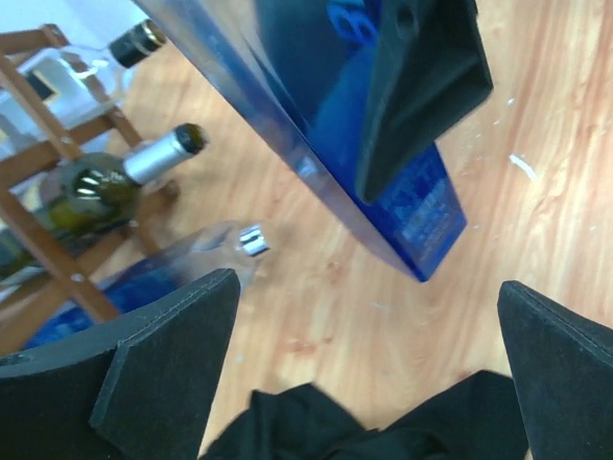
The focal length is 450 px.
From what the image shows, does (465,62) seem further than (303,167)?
No

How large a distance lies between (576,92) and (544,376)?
15.66 inches

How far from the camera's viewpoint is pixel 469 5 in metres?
0.16

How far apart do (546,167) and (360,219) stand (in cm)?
26.2

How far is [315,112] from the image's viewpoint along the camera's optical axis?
0.603ft

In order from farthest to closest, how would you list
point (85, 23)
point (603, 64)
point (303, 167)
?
point (85, 23) → point (603, 64) → point (303, 167)

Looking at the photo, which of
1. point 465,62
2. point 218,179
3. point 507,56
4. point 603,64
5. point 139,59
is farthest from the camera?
point 218,179

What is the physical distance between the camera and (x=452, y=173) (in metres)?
0.44

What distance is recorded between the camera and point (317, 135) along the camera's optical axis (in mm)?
188

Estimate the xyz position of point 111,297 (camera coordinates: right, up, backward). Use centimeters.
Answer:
(-19.6, -6.8, -48.7)

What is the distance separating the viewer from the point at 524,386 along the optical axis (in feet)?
0.38

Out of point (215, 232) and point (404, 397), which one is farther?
point (215, 232)

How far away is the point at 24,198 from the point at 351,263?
307 mm

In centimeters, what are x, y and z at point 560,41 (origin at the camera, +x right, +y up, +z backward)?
(25.4, 19.0, -42.0)

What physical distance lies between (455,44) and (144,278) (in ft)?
1.29

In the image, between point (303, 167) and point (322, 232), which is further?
point (322, 232)

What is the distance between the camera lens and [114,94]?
52.9cm

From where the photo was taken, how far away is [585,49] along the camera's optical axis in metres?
0.41

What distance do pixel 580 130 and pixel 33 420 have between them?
455 mm

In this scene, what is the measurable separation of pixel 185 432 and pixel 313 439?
0.34 metres

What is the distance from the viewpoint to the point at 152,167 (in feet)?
1.36

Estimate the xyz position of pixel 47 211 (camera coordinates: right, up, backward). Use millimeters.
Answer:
(-225, 16, -428)

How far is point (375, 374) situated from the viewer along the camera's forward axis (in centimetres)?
43.5
